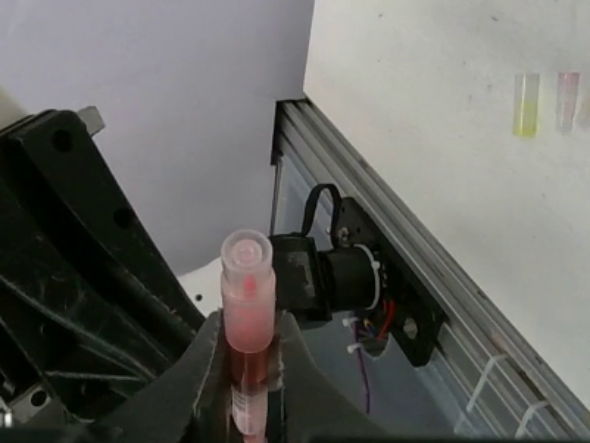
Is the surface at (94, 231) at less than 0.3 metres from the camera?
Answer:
yes
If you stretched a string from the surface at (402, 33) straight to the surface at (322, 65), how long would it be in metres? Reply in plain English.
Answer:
approx 0.176 metres
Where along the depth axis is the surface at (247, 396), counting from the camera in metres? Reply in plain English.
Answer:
About 0.146 metres from the camera.
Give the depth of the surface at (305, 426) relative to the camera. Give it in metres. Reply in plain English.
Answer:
Looks like 0.075 metres.
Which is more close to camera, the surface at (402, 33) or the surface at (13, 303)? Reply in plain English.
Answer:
The surface at (13, 303), by the look of it.
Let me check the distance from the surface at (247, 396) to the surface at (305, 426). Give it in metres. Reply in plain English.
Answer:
About 0.074 metres apart.
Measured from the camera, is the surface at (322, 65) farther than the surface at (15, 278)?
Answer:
yes
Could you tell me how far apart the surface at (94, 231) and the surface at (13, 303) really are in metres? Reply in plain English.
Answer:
It's about 0.037 metres.
